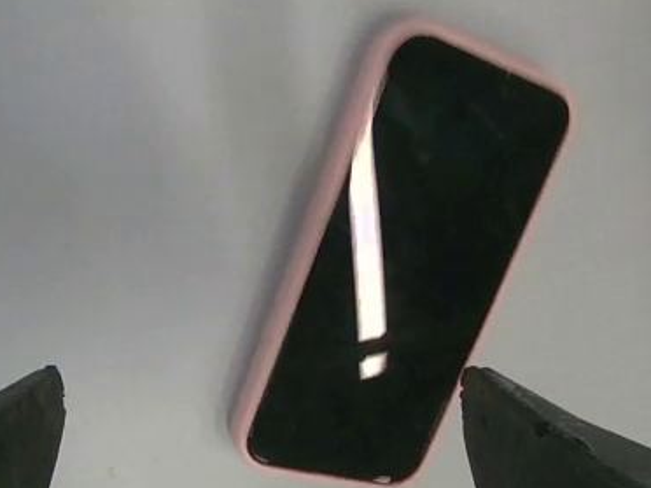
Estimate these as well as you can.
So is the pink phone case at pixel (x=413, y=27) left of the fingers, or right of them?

right

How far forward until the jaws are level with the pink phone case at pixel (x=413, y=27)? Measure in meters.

0.105

